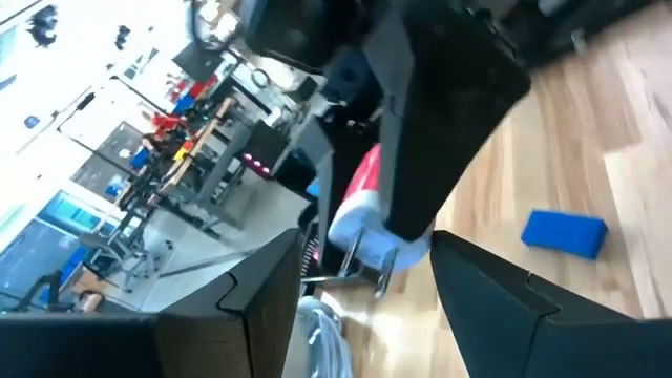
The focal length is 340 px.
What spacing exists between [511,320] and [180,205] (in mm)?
4149

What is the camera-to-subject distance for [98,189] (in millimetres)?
3749

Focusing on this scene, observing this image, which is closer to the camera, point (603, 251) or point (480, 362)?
point (480, 362)

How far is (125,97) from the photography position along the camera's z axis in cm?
381.3

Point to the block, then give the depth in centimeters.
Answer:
(565, 233), 30.3 centimeters

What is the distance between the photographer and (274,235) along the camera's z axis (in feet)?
9.515

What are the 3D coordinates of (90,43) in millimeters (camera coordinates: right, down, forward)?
(-2671, -1601, 3634)

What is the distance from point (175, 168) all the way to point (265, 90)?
5.141 ft

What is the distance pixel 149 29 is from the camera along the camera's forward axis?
3882 millimetres

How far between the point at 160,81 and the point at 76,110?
35.81 inches

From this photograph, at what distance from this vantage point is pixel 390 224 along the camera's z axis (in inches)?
3.66

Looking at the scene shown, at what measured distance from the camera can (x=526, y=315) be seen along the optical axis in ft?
0.203

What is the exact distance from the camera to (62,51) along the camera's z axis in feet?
11.569

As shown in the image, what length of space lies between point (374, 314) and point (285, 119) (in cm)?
403.7

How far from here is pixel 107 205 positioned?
3787 mm

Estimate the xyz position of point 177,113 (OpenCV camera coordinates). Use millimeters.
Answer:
(-1831, -891, 3874)

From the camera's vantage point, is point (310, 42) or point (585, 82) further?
point (585, 82)

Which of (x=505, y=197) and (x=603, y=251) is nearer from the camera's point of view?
(x=603, y=251)
